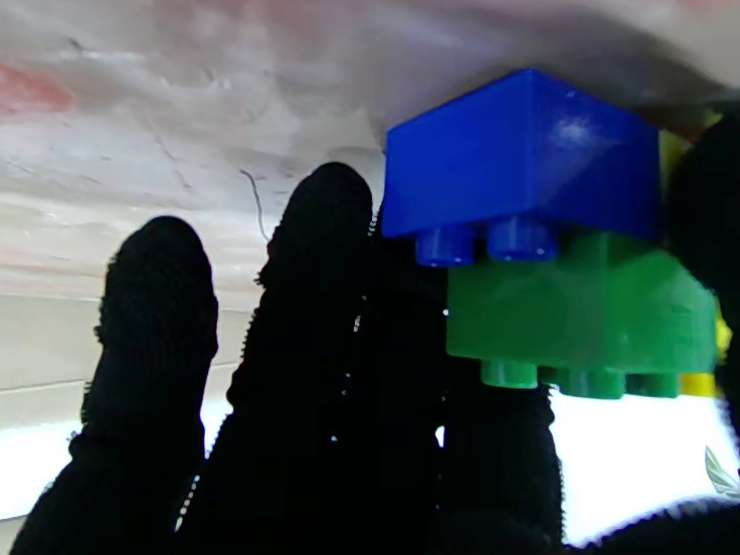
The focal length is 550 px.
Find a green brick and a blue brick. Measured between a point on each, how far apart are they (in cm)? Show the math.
Green brick: pixel (597, 315), depth ≈ 7.4 cm
Blue brick: pixel (522, 164), depth ≈ 6.9 cm
Difference across the image ≈ 2.3 cm
Depth difference = 7.4 − 6.9 = 0.5 cm
Distance = √(difference across the image² + depth difference²) = √(2.3² + 0.5²) = 2.4 cm
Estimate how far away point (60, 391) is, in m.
0.378
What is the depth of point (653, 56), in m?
0.073
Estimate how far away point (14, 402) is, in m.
0.364
